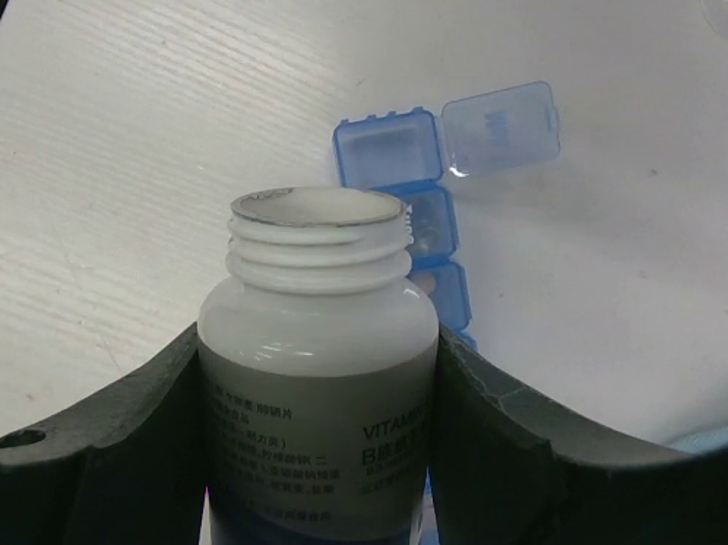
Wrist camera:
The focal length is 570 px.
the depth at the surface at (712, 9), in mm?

Roughly 245mm from the viewpoint.

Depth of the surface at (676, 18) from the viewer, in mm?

Looks like 244mm.

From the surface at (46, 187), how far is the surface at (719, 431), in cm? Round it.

About 29cm.

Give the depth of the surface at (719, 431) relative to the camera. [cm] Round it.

That's 24cm.

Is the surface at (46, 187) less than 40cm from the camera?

Yes.

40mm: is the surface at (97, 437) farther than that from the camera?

Yes.

